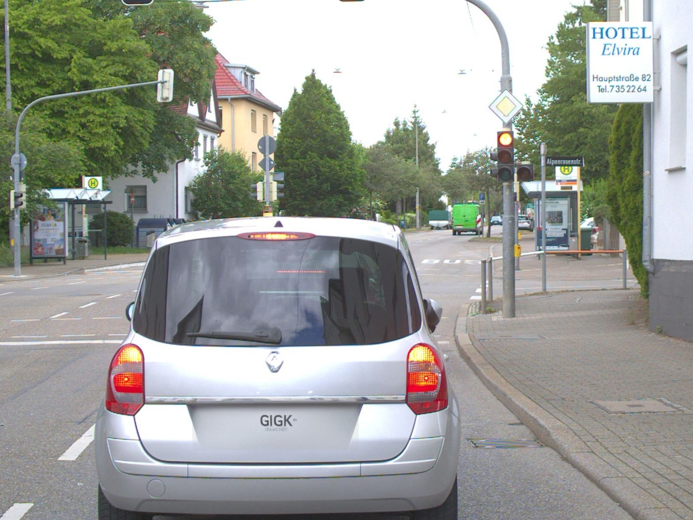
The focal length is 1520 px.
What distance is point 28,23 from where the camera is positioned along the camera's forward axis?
64426 mm

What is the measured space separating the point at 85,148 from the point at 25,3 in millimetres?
14763

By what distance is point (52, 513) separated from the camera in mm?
8149

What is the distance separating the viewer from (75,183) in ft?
213

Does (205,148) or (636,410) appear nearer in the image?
(636,410)

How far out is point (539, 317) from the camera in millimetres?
24082

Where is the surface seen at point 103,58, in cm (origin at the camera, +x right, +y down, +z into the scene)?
(-1041, -859, 6493)

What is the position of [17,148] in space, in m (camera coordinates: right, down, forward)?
(-11.30, -3.82, 51.95)

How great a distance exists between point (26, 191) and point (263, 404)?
43.7 m

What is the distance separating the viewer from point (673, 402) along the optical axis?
12.3m

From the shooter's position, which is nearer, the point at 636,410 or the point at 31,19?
the point at 636,410

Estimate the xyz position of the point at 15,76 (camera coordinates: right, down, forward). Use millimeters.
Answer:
(-13964, -7690, 63894)

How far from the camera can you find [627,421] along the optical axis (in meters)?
11.2

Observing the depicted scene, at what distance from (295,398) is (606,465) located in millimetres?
3643

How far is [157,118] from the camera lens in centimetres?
6747

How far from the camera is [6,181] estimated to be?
51638 mm

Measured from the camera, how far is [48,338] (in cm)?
2114

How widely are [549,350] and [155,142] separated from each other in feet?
173

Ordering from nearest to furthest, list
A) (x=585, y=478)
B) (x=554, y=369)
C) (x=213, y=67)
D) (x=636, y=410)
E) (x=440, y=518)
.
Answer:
(x=440, y=518)
(x=585, y=478)
(x=636, y=410)
(x=554, y=369)
(x=213, y=67)

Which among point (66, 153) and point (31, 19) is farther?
point (31, 19)

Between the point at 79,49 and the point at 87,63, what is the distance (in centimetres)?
165

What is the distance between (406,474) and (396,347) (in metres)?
0.54

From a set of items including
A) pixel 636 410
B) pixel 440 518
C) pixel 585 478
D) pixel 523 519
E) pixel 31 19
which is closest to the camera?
pixel 440 518
